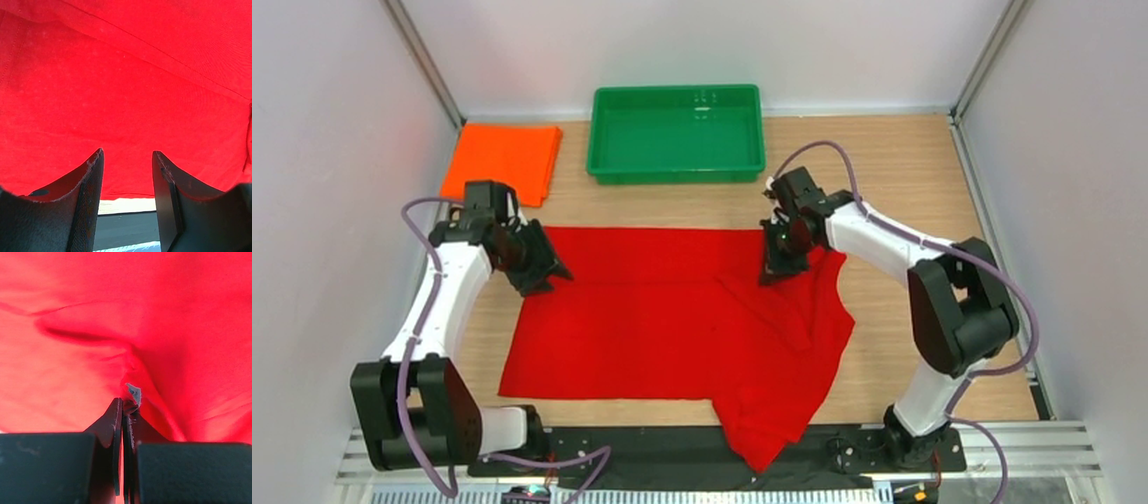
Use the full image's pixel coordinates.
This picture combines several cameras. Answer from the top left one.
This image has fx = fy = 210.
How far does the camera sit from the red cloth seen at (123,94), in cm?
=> 24 cm
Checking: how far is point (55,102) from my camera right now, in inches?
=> 9 in
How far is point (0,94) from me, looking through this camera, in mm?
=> 196 mm
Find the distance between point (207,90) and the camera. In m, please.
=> 0.29 m
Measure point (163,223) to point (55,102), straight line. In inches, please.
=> 7 in
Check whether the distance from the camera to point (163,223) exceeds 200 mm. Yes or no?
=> no
